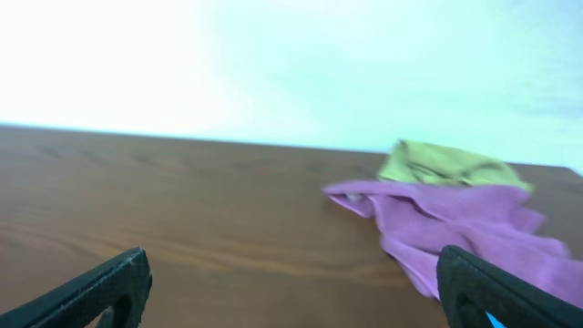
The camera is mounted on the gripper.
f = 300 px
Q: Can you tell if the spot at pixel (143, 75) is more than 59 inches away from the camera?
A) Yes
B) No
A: B) No
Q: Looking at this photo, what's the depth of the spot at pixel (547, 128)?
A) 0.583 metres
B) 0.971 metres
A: A) 0.583 metres
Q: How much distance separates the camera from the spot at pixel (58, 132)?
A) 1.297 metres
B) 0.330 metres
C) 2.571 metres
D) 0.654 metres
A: D) 0.654 metres
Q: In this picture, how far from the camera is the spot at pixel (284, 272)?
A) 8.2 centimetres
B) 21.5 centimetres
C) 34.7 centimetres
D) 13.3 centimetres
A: C) 34.7 centimetres
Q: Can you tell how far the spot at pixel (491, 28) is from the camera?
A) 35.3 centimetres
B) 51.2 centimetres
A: B) 51.2 centimetres
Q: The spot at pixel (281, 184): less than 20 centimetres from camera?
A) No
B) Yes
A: A) No
